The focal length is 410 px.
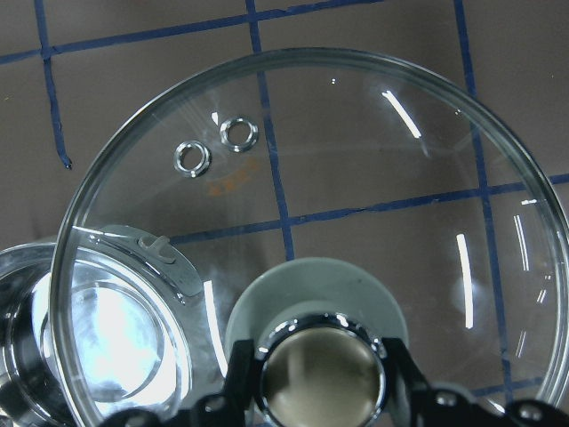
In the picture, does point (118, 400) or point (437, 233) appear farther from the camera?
point (437, 233)

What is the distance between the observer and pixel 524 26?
0.47 metres

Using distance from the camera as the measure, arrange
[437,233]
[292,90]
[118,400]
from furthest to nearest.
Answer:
[437,233]
[292,90]
[118,400]

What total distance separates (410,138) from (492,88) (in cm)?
11.1

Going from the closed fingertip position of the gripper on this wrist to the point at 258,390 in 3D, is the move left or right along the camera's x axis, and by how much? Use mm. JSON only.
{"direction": "left", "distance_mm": 21}

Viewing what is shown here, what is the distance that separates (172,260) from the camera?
1.141 feet

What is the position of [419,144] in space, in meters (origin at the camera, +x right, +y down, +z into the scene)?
(0.148, -0.076, 0.470)

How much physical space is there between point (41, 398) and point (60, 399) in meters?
0.02

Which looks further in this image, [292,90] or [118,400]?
[292,90]

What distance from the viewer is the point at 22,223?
47.8 cm

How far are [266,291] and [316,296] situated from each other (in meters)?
0.02

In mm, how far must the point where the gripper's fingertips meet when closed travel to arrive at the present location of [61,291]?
127

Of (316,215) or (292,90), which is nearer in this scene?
(292,90)

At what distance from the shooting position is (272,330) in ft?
0.48

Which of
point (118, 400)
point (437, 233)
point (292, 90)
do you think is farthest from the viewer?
point (437, 233)

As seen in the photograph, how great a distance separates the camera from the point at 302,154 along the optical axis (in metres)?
0.47

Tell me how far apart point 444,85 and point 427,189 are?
0.30 m

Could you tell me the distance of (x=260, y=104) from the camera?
1.401ft

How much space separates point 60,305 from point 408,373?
0.16 m

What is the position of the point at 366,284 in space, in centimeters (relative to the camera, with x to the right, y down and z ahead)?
(3.0, 2.9, 16.3)

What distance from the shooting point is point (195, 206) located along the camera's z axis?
458 millimetres

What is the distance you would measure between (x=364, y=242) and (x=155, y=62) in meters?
0.32

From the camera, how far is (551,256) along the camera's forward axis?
192 millimetres

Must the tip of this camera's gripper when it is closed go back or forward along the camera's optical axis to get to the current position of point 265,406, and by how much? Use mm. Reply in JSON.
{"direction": "back", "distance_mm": 24}

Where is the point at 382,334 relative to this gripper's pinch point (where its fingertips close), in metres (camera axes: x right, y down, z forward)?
(0.025, -0.012, 0.001)

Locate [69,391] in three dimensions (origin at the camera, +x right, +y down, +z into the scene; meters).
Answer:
(-0.105, 0.087, 0.195)

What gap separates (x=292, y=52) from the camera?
0.19 metres
